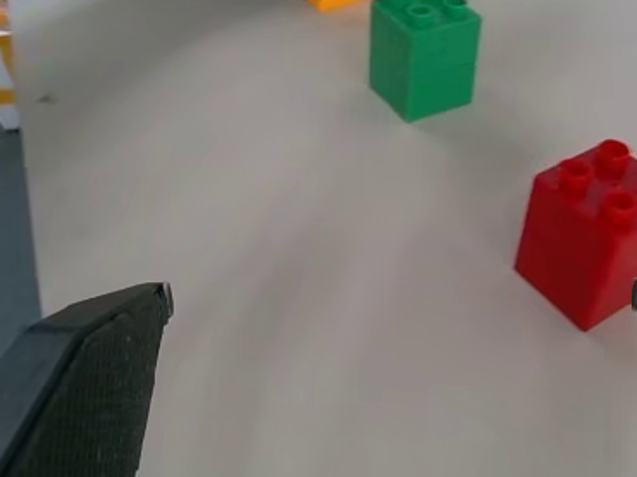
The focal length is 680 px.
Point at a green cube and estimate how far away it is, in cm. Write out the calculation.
Location: (424, 55)
Opposite edges: (371, 50), (477, 50)
Apparent size = 477 - 371 = 106 px
Physical size: about 4.3 cm
Distance from the camera = focal length * physical size / apparent size = 680 * 4.3 / 106 = 27.6 cm
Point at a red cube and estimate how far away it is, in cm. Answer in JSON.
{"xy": [603, 219], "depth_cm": 18.1}
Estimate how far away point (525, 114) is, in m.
0.281
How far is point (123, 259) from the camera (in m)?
0.222
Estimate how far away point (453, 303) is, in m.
0.208
